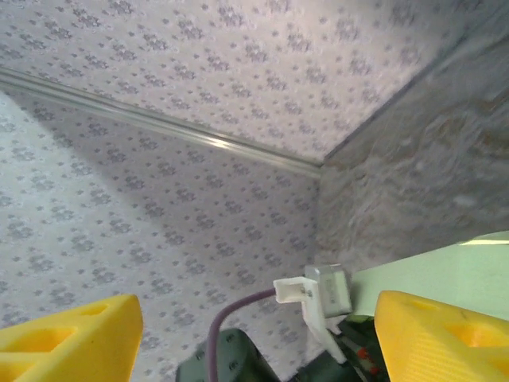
Which side would I find the green card at column 445, row 267 on relative to my fingers, left or right? -> right
Report the distance the green card at column 445, row 267 lies ahead of the fingertips along the gripper's heading. Use cm. Round it. -> about 6 cm
